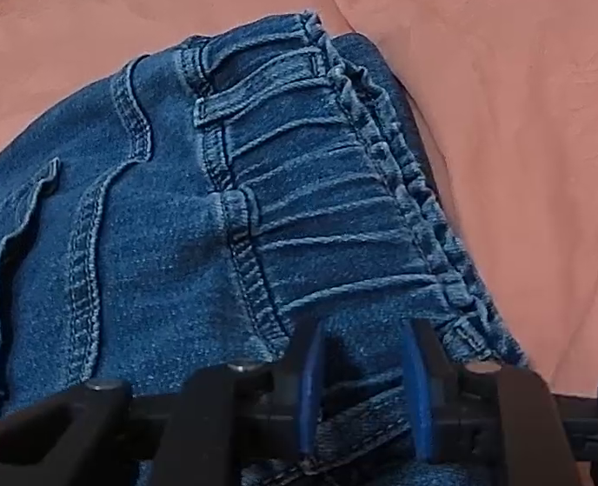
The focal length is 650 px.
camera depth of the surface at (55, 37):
58.1cm.
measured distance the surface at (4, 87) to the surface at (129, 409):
57.2cm.
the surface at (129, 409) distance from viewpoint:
9.1cm.
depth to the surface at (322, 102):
21.5cm.
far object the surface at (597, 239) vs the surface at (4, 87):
The surface at (4, 87).
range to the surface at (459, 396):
9.7cm.
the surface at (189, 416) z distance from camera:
8.5cm.
